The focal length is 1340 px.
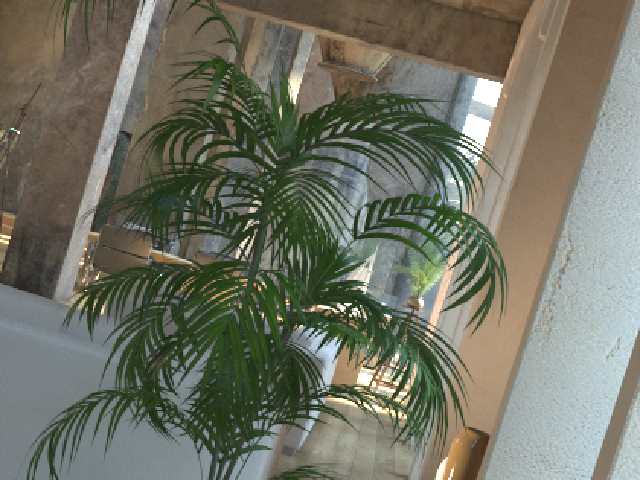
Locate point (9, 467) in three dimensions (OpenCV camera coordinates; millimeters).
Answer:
(-1089, 798, 4595)

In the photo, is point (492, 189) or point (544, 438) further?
point (492, 189)

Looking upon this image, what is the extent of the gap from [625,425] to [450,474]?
3.47m

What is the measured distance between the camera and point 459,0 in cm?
1289

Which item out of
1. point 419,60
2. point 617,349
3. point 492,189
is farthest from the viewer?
point 419,60

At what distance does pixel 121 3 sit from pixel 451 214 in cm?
1041

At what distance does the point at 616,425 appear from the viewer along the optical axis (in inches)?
96.3

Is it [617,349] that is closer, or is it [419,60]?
[617,349]

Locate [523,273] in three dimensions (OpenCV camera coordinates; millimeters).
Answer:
(1059, 183, 7213)

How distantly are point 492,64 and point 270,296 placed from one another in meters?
10.2

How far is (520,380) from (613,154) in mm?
758

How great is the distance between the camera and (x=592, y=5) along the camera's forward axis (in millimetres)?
7245

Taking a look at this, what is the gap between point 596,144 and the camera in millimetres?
4317

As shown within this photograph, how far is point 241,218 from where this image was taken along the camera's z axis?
4308mm

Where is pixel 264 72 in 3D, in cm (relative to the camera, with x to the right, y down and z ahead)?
(-82, -241, 1954)

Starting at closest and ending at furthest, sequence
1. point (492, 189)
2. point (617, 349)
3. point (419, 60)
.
point (617, 349) < point (492, 189) < point (419, 60)

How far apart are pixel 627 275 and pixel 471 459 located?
166 cm

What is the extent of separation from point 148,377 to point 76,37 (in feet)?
33.8

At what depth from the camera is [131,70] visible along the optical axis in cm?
1391

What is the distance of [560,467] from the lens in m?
4.29

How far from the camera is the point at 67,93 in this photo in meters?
13.4

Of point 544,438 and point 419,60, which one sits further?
point 419,60

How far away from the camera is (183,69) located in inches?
803
